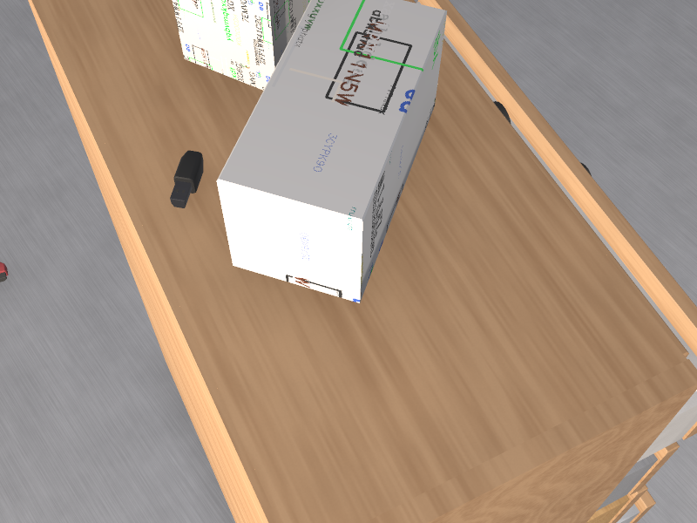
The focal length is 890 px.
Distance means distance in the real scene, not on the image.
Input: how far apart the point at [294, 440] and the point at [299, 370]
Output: 1.4 inches
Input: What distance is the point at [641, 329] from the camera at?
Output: 17.1 inches
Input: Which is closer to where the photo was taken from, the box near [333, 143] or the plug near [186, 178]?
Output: The box
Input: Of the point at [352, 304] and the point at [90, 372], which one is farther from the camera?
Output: The point at [90, 372]
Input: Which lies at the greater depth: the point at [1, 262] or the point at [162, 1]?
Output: The point at [1, 262]
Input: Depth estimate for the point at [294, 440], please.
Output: 15.9 inches
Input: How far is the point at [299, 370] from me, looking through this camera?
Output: 16.6 inches
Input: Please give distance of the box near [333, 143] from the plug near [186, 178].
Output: 4.0 inches
